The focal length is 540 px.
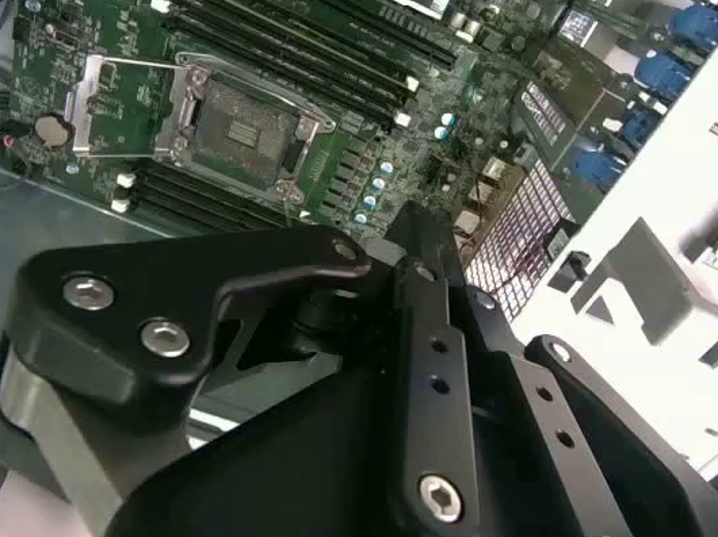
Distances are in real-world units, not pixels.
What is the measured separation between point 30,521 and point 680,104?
0.474 m

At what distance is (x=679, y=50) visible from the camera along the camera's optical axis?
0.188m

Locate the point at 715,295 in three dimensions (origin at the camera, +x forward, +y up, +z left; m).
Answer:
(0.399, -0.021, -0.276)

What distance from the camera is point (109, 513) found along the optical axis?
64 millimetres

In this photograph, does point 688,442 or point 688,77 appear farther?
point 688,442

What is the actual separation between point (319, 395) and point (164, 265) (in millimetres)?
31

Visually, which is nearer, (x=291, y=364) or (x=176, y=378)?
(x=176, y=378)

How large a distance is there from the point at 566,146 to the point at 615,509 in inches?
7.27

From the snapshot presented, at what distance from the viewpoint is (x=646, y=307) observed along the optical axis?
27.5 cm

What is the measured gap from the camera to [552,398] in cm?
9.2

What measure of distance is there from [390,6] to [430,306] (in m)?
0.250

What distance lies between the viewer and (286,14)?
307mm

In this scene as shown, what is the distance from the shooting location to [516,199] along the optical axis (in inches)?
12.22

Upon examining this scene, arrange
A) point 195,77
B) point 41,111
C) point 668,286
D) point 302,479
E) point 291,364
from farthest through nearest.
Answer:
point 41,111 > point 195,77 > point 668,286 > point 291,364 > point 302,479

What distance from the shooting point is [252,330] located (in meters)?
0.099

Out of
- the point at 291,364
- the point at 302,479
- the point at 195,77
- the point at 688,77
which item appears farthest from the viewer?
the point at 195,77

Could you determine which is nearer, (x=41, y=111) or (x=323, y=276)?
(x=323, y=276)

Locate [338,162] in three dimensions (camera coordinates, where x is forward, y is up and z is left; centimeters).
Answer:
(35.5, 7.0, 1.4)

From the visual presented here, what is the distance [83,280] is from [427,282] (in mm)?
66

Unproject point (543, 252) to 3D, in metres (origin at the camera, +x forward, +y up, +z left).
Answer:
(0.231, 0.007, -0.081)

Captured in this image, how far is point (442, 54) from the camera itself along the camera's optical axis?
31.0 centimetres

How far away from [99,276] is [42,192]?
1.134 feet

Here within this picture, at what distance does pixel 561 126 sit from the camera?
238 mm
